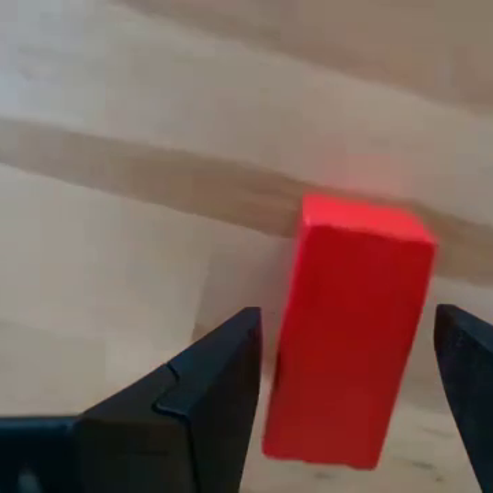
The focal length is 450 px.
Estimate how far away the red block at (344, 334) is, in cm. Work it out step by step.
Real size ~ 2.9 cm
Endpoints: (282, 323), (410, 346)
Size in pixels = sqrt((410 - 282)**2 + (346 - 323)**2) = 130 px
Depth = focal length * real size / size in pixels = 450 * 2.9 / 130 = 10.0 cm
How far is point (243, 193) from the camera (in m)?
0.12
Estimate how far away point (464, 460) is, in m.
0.15
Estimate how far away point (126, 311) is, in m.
0.13
